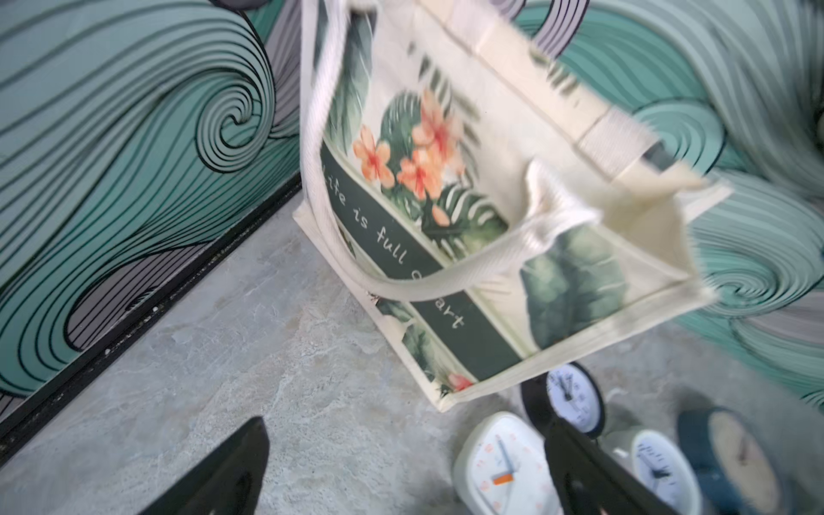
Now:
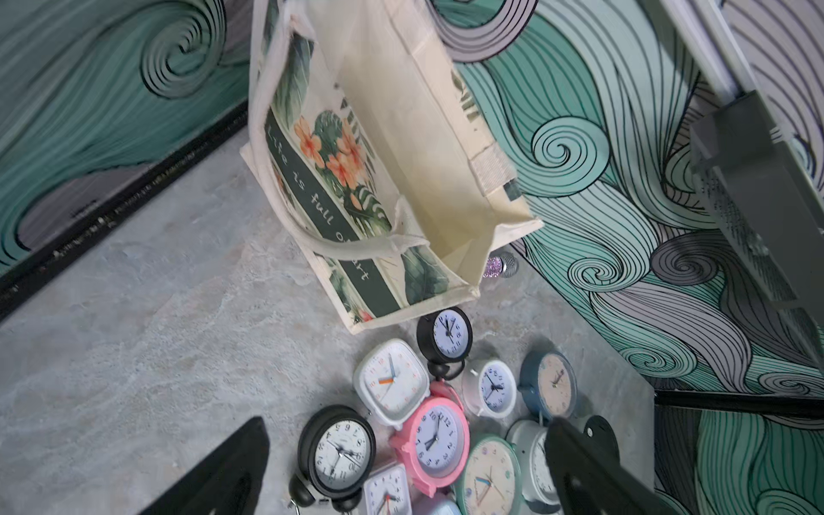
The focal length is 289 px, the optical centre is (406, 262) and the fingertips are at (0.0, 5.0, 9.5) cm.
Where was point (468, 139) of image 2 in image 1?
[568, 119]
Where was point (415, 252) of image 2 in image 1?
[557, 252]
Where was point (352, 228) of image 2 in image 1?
[435, 257]
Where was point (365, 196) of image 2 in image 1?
[456, 200]
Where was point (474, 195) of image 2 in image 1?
[592, 185]
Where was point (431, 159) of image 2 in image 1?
[525, 149]
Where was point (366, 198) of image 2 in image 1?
[458, 203]
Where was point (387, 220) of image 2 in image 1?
[499, 217]
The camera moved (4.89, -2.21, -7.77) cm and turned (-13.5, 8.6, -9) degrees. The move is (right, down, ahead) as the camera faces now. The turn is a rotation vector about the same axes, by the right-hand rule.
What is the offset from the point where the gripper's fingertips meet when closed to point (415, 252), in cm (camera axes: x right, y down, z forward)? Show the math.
In image 1: (557, 252)
Lens distortion: small
Without the rotation = (557, 252) rotated by (13.5, -8.6, 9) degrees = (514, 205)
Disparity in x = 514 − 415 = 99 px
Pixels from centre = 514 − 406 = 108 px
Depth = (focal length × move right − pixels from centre × move ahead) ÷ disparity = (289 × 4.89 − 108 × (-7.77)) ÷ 99 = (1413.21 − (-839.16)) ÷ 99 = 2252.37 ÷ 99 = 22.8 cm
Right of the camera = (x − centre x) × depth ÷ focal length = (415 − 406) × 22.8 ÷ 289 = 0.7 cm
Down from the camera = (y − centre y) × depth ÷ focal length = (252 − 262) × 22.8 ÷ 289 = -0.8 cm
From the fingertips = (right, down, depth) − fingertips = (0.7, -0.8, 22.8) − (0.0, 5.0, 9.5) = (0.7, -5.8, 13.3) cm
Between the fingers? no
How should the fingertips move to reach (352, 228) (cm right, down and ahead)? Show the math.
In image 1: (435, 257)
Lens distortion: small
Without the rotation = (435, 257) rotated by (13.5, -8.6, 9) degrees = (398, 189)
Disparity in x = 398 − 352 = 46 px
Pixels from centre = 398 − 406 = -8 px
Depth = (focal length × move right − pixels from centre × move ahead) ÷ disparity = (289 × 4.89 − (-8) × (-7.77)) ÷ 46 = (1413.21 − 62.16) ÷ 46 = 1351.05 ÷ 46 = 29.4 cm
Right of the camera ≈ -5.4 cm
Down from the camera ≈ -3.2 cm
From the fingertips = (right, down, depth) − fingertips = (-5.4, -3.2, 29.4) − (0.0, 5.0, 9.5) = (-5.4, -8.2, 19.9) cm
Between the fingers? no
